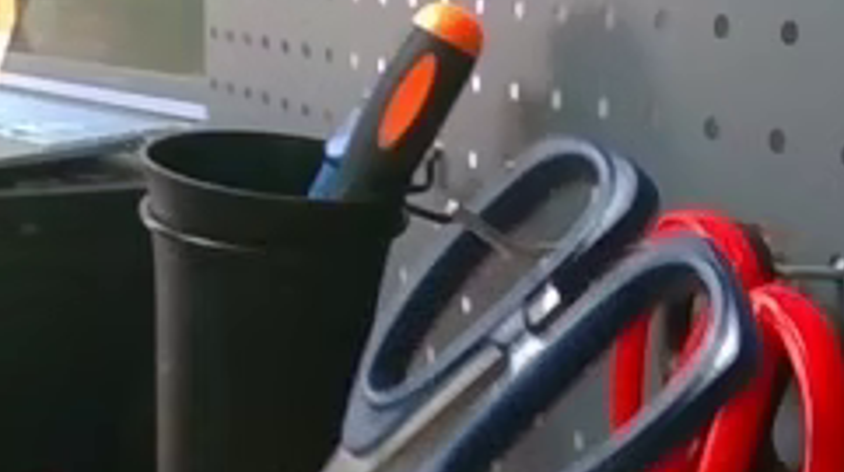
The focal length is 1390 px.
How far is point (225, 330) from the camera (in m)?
0.400
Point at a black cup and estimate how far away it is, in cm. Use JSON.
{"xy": [267, 274], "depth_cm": 38.9}
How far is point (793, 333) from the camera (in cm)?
25.8
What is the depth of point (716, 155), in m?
0.319
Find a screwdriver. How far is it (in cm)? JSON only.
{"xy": [383, 141], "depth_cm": 38.9}
